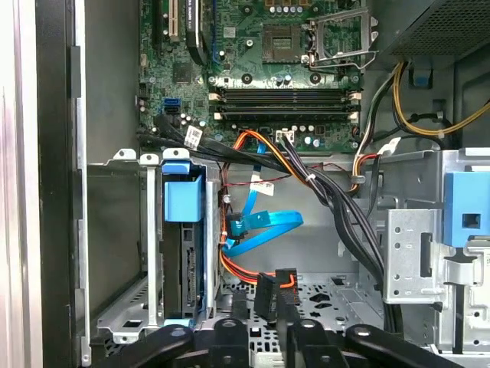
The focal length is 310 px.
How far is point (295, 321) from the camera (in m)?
0.117
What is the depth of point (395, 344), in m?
0.100
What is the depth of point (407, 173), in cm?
23.2
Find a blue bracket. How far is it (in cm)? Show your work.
Pixel: (467, 189)
Opposite edges: (466, 172), (466, 241)
Size in the image = 241 - 172 = 69 px
Physical size ≈ 4.2 cm
Depth = focal length * physical size / size in the image = 310 * 4.2 / 69 = 18.9 cm
